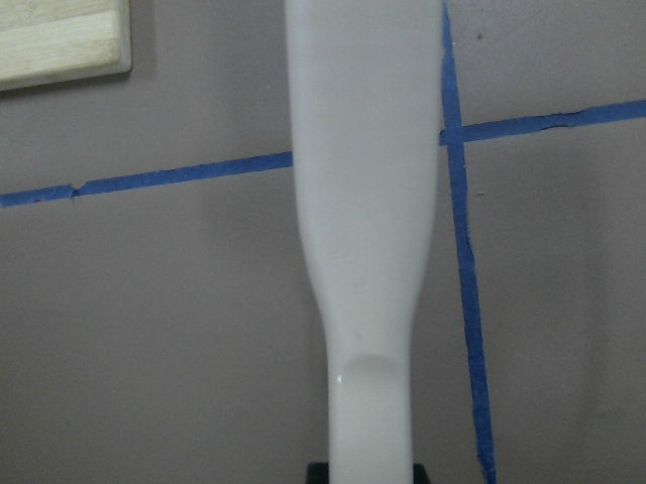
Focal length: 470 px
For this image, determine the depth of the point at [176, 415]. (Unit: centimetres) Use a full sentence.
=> Relative to the camera, the point at [176, 415] sits at a depth of 32.1 cm.
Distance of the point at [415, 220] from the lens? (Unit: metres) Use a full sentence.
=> The point at [415, 220] lies at roughly 0.121 m from the camera.
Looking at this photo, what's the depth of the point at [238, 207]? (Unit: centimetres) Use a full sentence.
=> The point at [238, 207] has a depth from the camera of 31.2 cm.
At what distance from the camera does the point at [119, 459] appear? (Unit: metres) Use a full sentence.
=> The estimated depth of the point at [119, 459] from the camera is 0.329 m.
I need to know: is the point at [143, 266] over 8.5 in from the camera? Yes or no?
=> yes
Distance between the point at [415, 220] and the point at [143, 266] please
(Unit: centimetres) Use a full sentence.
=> The distance separating the point at [415, 220] and the point at [143, 266] is roughly 25.5 cm.
